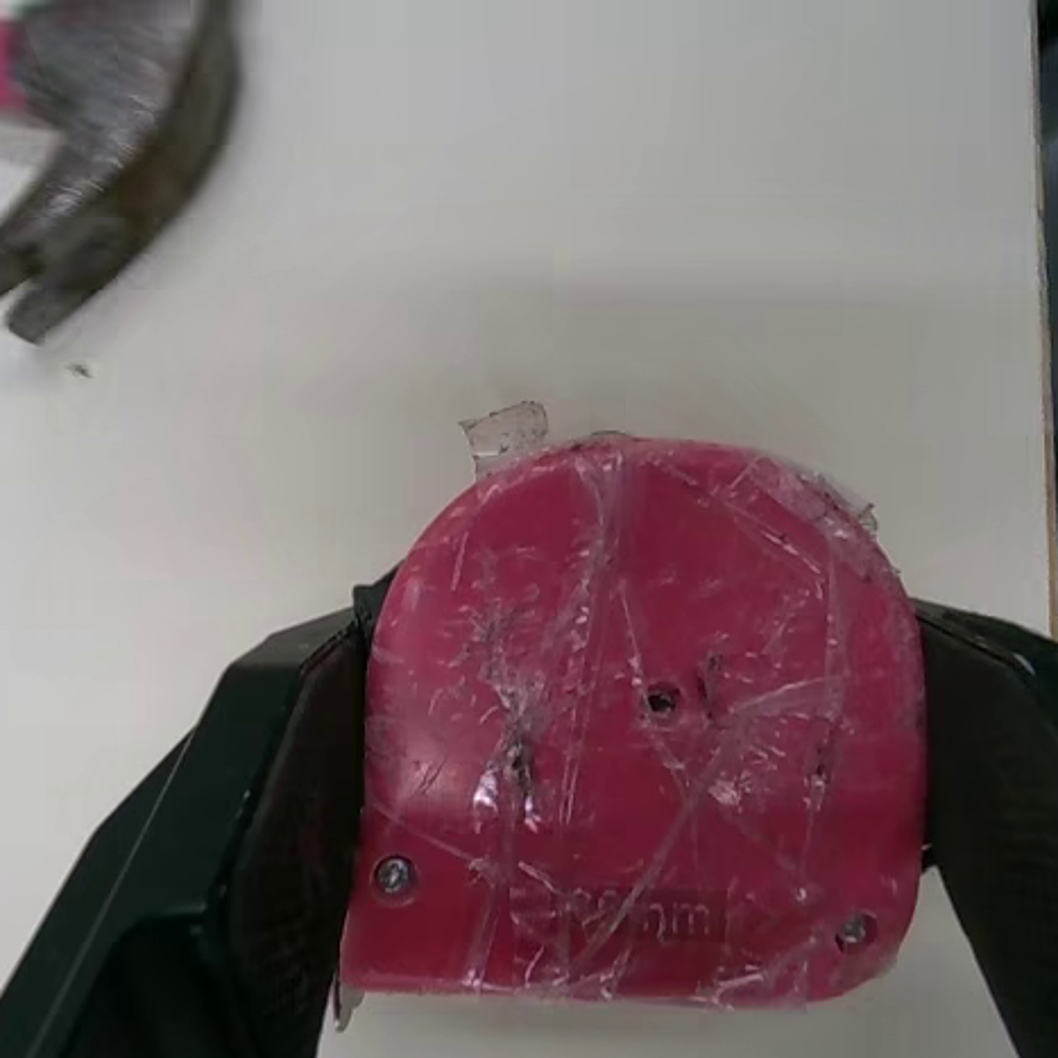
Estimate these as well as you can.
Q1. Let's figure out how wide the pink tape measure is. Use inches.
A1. 2.1 inches.

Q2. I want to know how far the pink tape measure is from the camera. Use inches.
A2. 3.3 inches.

